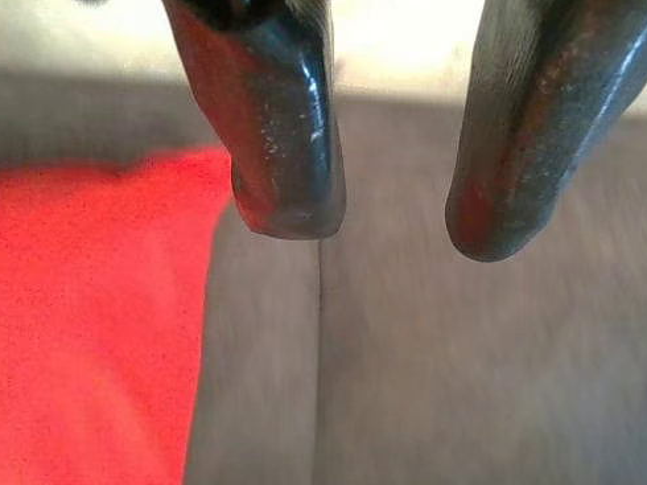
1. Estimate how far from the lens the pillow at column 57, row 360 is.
21.1 centimetres
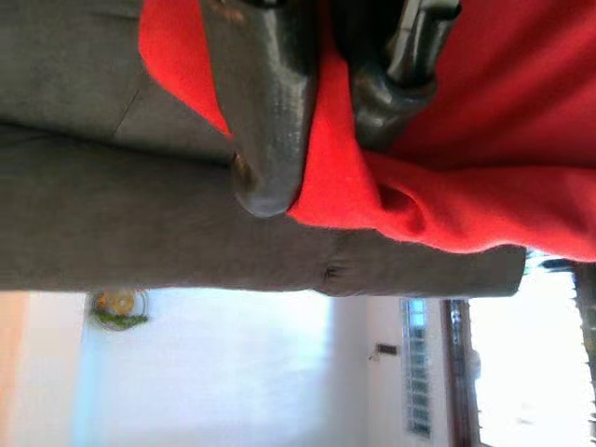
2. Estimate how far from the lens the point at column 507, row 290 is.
99.7 centimetres
